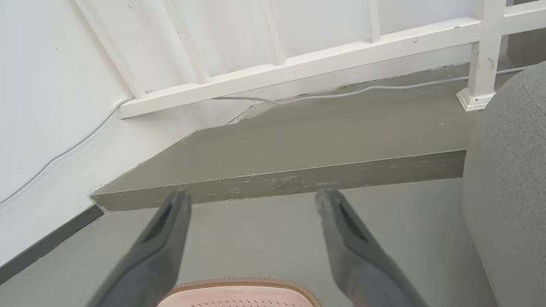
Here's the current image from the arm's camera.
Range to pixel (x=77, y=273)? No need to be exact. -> 0.77 m
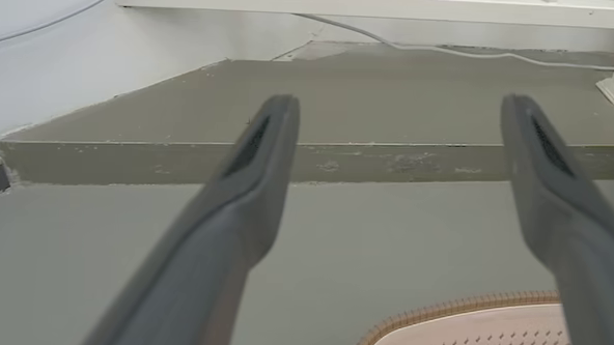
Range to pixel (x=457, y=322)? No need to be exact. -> 0.49 m
